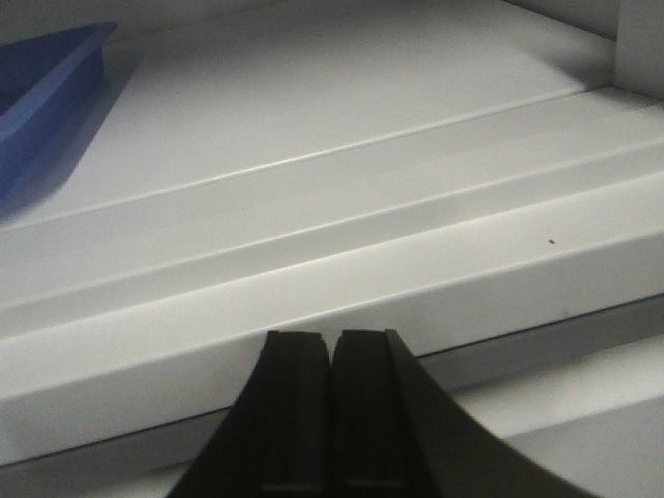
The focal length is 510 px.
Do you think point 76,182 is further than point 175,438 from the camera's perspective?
Yes

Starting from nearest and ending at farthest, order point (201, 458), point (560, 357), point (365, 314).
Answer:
point (201, 458), point (365, 314), point (560, 357)

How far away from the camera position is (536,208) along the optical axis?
15.9cm

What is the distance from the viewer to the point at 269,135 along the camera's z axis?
0.23 meters

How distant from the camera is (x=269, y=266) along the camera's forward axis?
0.512ft

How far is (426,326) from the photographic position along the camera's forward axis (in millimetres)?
144

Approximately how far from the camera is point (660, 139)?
164 millimetres

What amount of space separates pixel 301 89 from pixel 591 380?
19.0 centimetres

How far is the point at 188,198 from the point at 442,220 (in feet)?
0.30

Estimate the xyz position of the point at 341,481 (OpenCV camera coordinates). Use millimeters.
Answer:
(1, 34, 69)

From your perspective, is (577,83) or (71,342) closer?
(71,342)

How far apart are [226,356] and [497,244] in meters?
0.08

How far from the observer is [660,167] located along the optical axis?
0.526 feet

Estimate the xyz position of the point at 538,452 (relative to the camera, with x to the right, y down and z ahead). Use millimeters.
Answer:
(76, 81, 187)

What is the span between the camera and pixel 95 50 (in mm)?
332

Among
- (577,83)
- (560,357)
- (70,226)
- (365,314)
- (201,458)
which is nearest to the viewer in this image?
(201,458)

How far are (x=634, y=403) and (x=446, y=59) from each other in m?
0.18

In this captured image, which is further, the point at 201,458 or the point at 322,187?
the point at 322,187

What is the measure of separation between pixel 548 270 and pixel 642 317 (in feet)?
0.14

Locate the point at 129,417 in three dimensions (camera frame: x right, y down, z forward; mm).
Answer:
(-56, 52, 144)

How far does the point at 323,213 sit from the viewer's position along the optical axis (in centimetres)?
16.2

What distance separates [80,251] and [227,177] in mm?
58

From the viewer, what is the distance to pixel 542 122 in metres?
0.19
